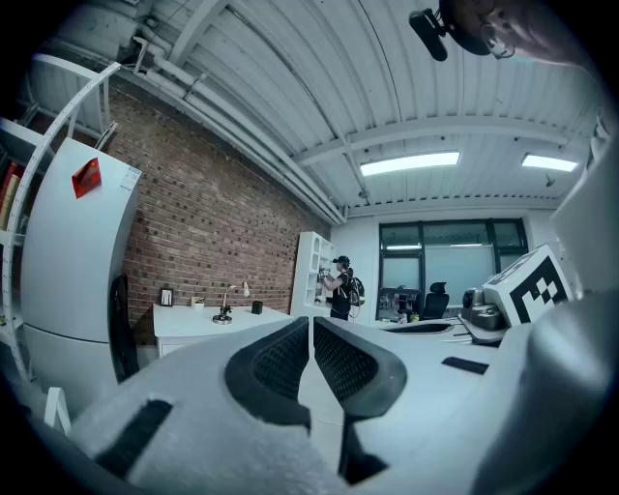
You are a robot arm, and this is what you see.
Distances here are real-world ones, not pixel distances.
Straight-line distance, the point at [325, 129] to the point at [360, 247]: 8 ft.
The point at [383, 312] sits 9 ft from the camera.
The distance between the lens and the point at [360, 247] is 10 ft.
